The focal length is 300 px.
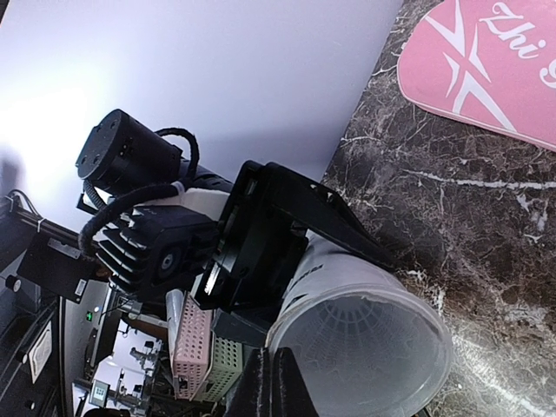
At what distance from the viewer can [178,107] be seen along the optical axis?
606 millimetres

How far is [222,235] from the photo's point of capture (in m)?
0.173

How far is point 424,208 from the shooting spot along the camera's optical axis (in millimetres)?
323

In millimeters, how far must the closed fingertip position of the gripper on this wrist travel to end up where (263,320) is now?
77

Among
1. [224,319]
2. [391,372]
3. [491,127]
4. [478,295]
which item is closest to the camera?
[391,372]

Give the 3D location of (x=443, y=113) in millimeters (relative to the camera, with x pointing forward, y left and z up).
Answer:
(319, -219, 121)

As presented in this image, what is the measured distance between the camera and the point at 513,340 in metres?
0.162

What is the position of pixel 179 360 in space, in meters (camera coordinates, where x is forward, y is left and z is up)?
(0.593, 0.205, -0.342)

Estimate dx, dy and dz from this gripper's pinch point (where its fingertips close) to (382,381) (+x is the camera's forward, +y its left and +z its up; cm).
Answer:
(1.5, -4.9, -2.3)

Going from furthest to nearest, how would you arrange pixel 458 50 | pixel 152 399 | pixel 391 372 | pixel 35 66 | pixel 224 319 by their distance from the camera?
pixel 152 399 > pixel 35 66 > pixel 458 50 > pixel 224 319 > pixel 391 372

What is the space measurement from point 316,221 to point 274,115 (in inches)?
20.95

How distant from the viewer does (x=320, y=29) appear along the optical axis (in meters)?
0.585

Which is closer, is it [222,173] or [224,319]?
[224,319]

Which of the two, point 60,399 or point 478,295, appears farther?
point 60,399

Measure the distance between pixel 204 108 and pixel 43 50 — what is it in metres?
0.449

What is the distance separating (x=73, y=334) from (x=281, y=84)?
4.572 meters

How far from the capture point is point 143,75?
57.0 cm

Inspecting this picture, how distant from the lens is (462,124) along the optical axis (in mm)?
294

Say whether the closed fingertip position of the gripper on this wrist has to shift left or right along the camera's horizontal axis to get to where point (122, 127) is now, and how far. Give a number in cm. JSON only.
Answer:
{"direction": "left", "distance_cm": 9.6}

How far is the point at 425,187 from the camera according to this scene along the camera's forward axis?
0.331 m

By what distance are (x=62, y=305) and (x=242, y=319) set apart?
4.456 metres

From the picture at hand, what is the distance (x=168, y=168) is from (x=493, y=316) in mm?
284

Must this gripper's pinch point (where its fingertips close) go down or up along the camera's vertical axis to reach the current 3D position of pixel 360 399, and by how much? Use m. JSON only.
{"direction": "down", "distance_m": 0.028}

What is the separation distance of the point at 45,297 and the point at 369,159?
4.404 m

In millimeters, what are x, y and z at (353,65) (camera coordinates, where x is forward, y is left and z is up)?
(617, -192, 332)

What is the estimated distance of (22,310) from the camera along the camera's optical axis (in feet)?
9.116

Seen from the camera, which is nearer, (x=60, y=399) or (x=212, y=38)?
(x=212, y=38)
